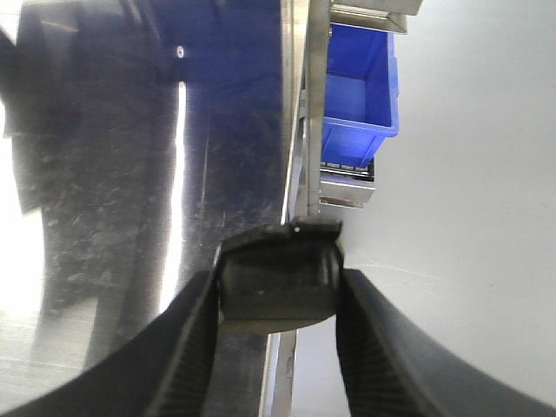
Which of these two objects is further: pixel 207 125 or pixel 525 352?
pixel 525 352

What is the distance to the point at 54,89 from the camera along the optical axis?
1.486ft

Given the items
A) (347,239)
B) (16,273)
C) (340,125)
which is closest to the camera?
(16,273)

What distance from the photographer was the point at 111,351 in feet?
1.011

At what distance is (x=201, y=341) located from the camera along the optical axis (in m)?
0.096

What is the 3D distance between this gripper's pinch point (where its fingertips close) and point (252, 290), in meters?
0.007

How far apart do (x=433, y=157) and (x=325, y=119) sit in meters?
0.616

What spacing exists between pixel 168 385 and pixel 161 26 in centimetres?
50.1

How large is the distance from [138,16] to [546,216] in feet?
4.073

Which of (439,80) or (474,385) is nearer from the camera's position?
(474,385)

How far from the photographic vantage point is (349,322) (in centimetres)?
10.9

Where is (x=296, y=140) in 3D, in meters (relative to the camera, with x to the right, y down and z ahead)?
(0.019, -0.051, 0.407)

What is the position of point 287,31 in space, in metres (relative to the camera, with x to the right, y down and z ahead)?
(0.012, -0.183, 0.486)

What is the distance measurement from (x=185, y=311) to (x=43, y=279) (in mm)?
301

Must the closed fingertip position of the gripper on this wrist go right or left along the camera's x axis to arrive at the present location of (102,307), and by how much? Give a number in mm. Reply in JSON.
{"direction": "left", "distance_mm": 131}

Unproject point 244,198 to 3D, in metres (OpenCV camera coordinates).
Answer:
(-0.028, 0.004, 0.373)

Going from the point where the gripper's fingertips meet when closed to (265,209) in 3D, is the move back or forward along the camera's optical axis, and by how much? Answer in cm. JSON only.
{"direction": "forward", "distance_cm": 24.6}

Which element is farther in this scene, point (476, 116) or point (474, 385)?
point (476, 116)

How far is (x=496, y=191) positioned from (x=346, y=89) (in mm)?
552

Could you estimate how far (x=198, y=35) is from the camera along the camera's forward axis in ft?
1.601

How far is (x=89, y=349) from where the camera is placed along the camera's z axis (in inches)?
12.18

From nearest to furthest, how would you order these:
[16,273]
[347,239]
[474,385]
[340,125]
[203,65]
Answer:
1. [474,385]
2. [16,273]
3. [203,65]
4. [340,125]
5. [347,239]

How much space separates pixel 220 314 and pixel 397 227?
3.937 ft

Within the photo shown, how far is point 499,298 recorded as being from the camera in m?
1.146

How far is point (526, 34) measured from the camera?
5.351 ft

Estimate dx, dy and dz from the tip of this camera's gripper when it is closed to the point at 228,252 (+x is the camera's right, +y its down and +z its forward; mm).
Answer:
(-14, -13, 2)

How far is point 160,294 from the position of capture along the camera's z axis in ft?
1.083
